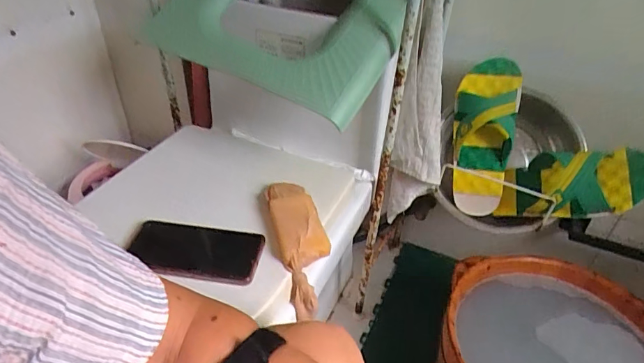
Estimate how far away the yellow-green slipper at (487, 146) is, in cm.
76.0
